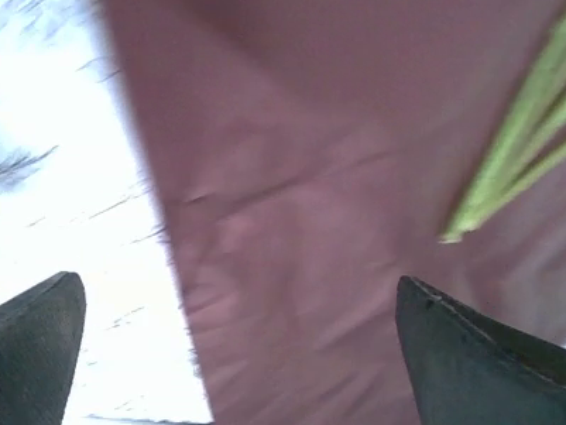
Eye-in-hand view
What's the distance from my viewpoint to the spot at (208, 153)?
The camera is separated from the spot at (208, 153) by 18.8 centimetres.
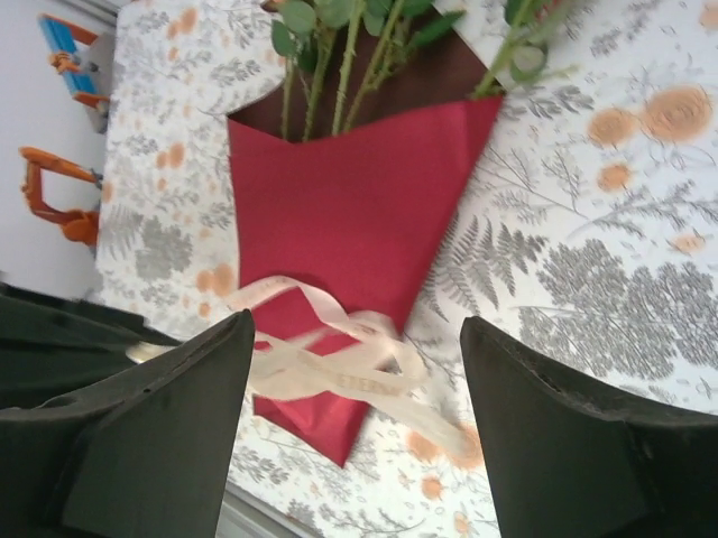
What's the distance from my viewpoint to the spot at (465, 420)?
The camera is separated from the spot at (465, 420) by 38.7 centimetres.
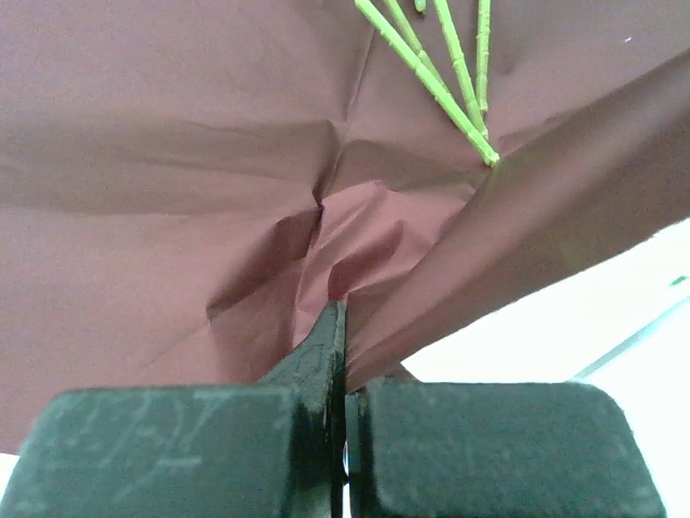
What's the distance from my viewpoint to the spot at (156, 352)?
The camera is separated from the spot at (156, 352) by 19.9 centimetres.
